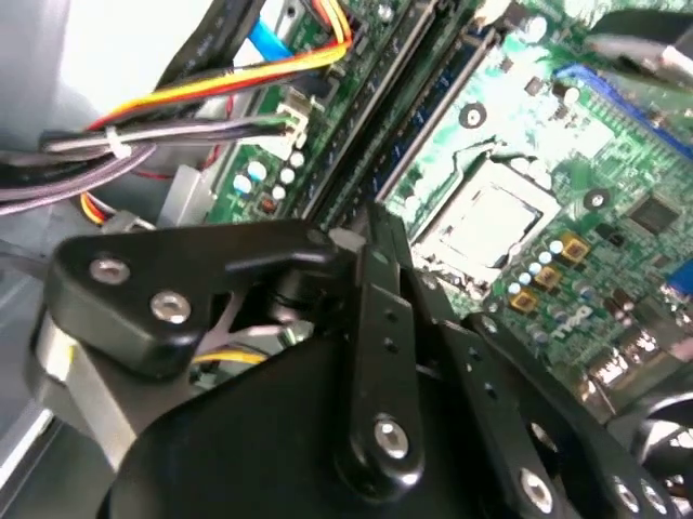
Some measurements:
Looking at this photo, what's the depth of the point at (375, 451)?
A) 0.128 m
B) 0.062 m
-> B) 0.062 m
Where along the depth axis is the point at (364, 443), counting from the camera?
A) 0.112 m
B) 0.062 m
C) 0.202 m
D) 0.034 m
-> B) 0.062 m
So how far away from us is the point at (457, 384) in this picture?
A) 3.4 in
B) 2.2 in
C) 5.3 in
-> A) 3.4 in
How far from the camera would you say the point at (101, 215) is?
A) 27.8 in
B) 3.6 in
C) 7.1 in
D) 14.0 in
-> C) 7.1 in
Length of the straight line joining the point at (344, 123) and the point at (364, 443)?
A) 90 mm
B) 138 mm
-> B) 138 mm
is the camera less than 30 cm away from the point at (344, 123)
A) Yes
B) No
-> A) Yes
